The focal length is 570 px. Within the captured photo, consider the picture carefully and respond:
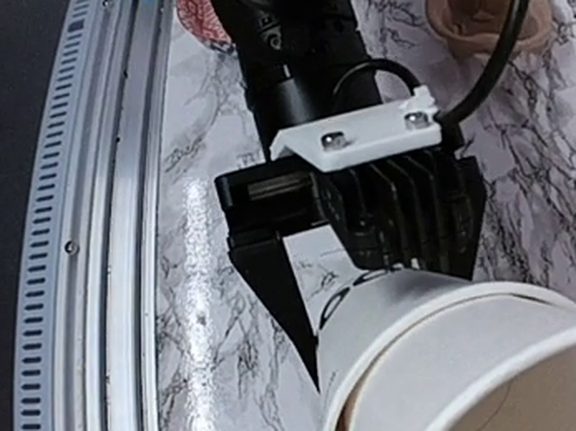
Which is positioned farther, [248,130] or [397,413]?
[248,130]

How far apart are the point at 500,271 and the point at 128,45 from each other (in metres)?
0.398

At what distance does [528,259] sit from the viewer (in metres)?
0.380

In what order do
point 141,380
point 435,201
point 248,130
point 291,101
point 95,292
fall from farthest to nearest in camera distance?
point 248,130 > point 95,292 > point 141,380 > point 291,101 > point 435,201

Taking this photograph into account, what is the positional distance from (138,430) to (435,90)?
1.145 feet

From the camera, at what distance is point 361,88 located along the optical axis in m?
0.229

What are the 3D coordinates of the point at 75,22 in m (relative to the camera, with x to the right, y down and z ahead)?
(-0.231, -0.204, 0.563)

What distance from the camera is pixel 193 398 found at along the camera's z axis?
0.378 m

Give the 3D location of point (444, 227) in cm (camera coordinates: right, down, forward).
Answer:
(4.1, 0.3, 14.5)

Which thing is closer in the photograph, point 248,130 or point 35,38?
point 248,130

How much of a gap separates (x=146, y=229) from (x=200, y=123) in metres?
0.100

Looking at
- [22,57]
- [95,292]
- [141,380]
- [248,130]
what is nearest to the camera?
[141,380]

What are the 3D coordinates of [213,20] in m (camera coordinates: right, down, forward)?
(-0.070, -0.173, 0.491)

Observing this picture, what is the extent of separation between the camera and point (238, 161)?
452 mm

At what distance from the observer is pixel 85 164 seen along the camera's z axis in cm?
47.9

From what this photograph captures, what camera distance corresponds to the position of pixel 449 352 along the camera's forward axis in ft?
0.320

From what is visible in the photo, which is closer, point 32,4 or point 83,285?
point 83,285

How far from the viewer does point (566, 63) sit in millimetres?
444

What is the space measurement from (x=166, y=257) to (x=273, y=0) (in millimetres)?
264

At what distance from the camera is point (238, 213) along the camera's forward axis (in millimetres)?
220

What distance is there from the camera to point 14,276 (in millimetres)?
447

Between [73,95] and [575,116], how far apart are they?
17.73 inches

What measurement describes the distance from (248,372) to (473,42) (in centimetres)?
29.8
